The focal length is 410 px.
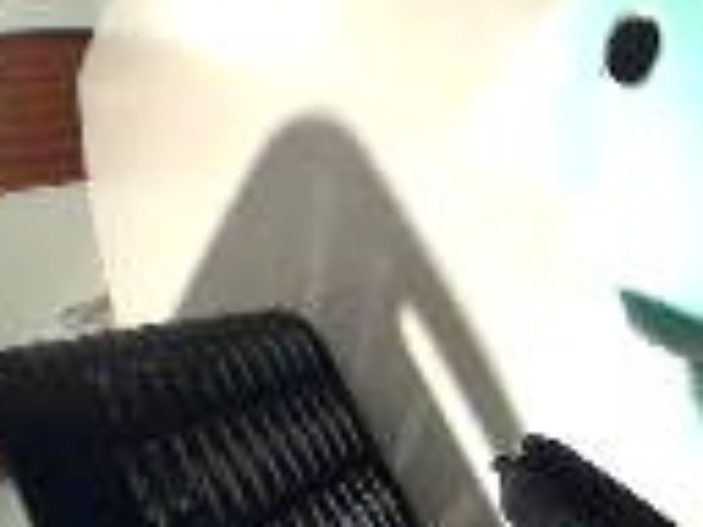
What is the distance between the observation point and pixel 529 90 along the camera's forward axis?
0.121 m

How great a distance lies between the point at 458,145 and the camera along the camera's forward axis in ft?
0.462

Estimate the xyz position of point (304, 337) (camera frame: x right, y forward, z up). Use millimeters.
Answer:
(-23, 196, -34)

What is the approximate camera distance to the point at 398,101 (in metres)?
0.158

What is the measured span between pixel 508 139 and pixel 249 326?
129mm

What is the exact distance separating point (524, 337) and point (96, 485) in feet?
0.468

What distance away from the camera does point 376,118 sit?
16.6cm

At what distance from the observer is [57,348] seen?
0.422ft

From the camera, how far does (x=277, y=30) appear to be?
0.208 meters

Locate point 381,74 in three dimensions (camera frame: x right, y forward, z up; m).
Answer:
(0.009, 0.163, 0.075)

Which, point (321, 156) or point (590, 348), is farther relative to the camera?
point (321, 156)

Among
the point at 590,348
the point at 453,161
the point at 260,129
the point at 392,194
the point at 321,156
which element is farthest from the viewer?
the point at 260,129

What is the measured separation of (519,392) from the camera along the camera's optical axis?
129 mm

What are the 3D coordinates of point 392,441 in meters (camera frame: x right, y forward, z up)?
(0.017, 0.176, -0.080)

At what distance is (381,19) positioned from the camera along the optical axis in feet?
0.526

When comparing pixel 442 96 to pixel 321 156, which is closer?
pixel 442 96

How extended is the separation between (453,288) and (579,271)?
0.046 m

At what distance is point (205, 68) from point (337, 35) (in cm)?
12.2

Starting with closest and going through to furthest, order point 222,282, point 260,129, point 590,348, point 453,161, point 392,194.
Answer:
point 590,348 < point 453,161 < point 392,194 < point 260,129 < point 222,282

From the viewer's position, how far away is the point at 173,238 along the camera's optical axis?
0.316 m

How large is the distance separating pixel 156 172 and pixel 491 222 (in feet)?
0.936

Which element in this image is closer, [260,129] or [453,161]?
[453,161]

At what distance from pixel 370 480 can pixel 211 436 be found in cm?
7.5
